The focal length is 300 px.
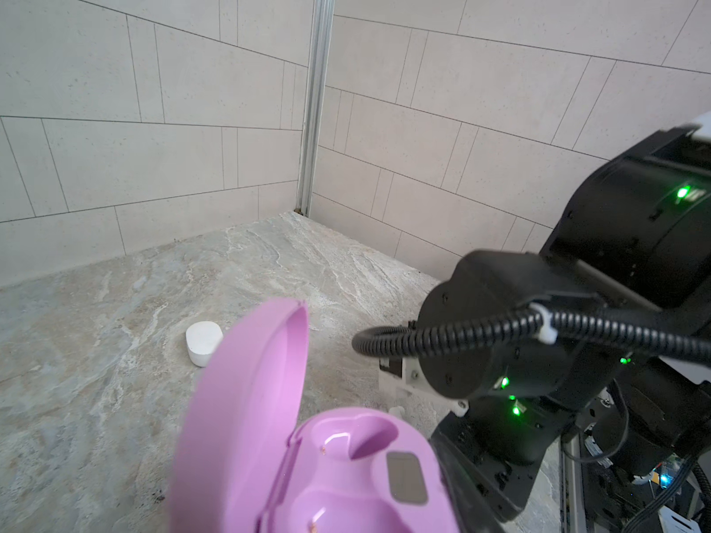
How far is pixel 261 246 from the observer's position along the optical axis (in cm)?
66.6

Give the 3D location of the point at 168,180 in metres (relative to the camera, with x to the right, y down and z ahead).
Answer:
(-0.357, -0.152, 0.586)

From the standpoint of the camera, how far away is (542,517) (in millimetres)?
282

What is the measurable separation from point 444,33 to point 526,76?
7.19 inches

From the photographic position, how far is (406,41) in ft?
2.12

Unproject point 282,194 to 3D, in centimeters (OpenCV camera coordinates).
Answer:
(-20.7, -18.8, 85.6)

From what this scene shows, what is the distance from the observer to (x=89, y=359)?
1.117ft

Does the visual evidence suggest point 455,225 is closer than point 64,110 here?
No

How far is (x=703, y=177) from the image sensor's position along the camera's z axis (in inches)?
5.17

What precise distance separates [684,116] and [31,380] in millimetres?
911

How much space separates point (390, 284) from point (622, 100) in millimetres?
492

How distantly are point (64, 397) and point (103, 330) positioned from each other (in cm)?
10.2

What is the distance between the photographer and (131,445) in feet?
0.88

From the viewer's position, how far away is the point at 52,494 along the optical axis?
228 mm

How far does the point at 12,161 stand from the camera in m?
0.41

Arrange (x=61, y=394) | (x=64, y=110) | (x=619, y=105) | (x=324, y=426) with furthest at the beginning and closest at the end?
(x=619, y=105)
(x=64, y=110)
(x=61, y=394)
(x=324, y=426)

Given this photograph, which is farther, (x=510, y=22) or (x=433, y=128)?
(x=433, y=128)

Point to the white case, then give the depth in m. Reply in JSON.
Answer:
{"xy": [202, 341], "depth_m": 0.375}
